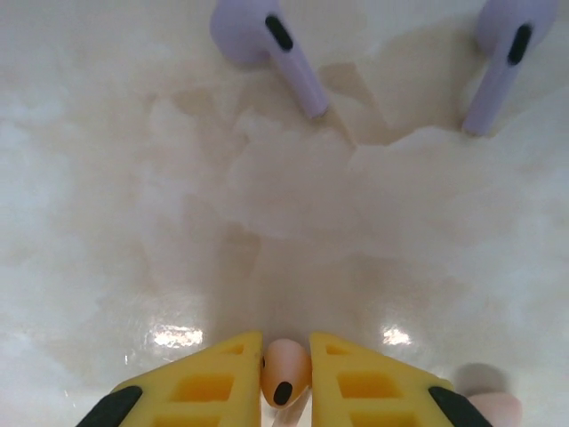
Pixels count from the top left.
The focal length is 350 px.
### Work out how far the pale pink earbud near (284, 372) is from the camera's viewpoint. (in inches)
3.3 inches

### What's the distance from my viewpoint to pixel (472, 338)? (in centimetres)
9.6 centimetres

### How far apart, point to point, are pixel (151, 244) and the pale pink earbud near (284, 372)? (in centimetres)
4.7 centimetres

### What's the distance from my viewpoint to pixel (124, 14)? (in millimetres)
83 millimetres

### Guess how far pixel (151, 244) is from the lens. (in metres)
0.092 metres

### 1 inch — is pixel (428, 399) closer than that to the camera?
nope

